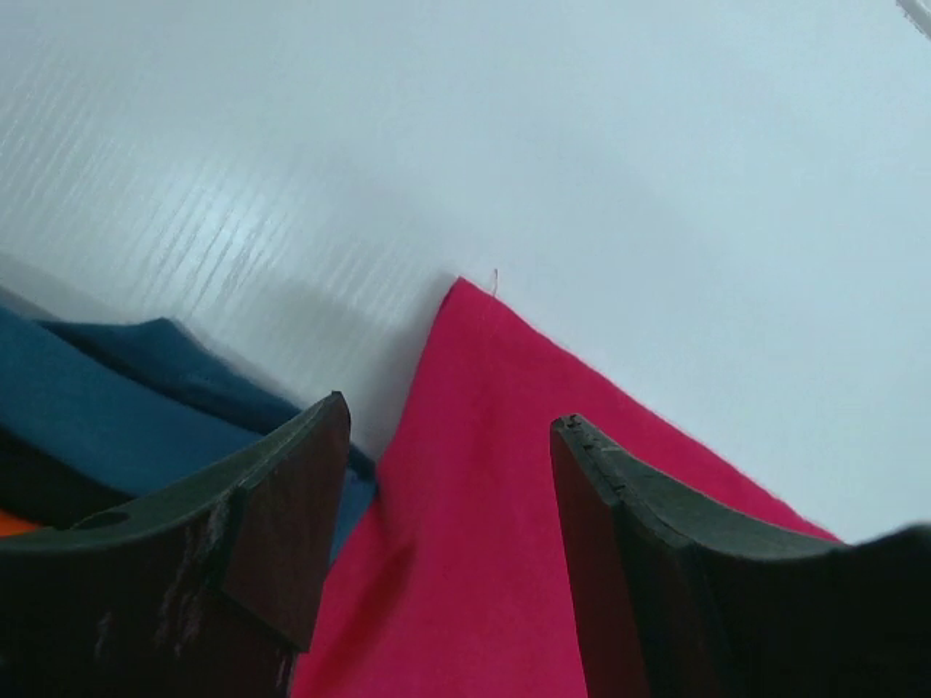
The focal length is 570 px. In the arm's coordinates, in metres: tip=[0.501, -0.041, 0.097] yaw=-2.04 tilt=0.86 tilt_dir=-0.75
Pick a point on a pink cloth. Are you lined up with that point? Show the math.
Pink cloth: at (447, 602)
Spot straight below the gripper: (395, 394)
Gap right in the image ≈ 0.020 m
Gap up in the image ≈ -0.085 m
Image right, in the arm's axes = (cos(yaw), sin(yaw)) = (cos(-2.04), sin(-2.04)) = (-0.452, -0.892)
Image up, in the arm's axes = (-sin(yaw), cos(yaw)) = (0.892, -0.452)
Move = gap right × image right + gap up × image up = 0.020 × (-0.452, -0.892) + (-0.085) × (0.892, -0.452) = (-0.085, 0.021) m
New position = tip + move = (0.501, -0.041) + (-0.085, 0.021) = (0.416, -0.020) m
Length of the move = √((-0.085)² + 0.021²) = 0.088 m
Lined up (within 0.02 m)? 0.088 ≥ 0.02, so no
